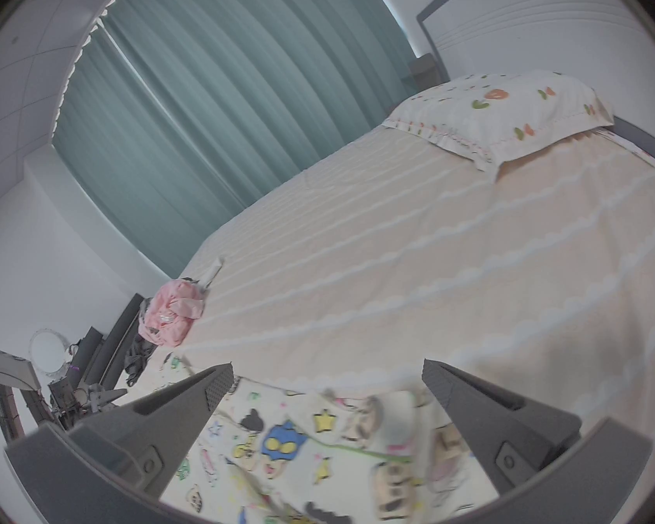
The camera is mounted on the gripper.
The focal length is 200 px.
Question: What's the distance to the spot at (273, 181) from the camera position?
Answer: approximately 1456 mm

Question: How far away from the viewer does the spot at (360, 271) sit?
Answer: approximately 281 mm

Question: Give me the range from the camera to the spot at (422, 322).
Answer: approximately 184 mm

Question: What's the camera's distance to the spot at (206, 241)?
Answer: approximately 1467 mm

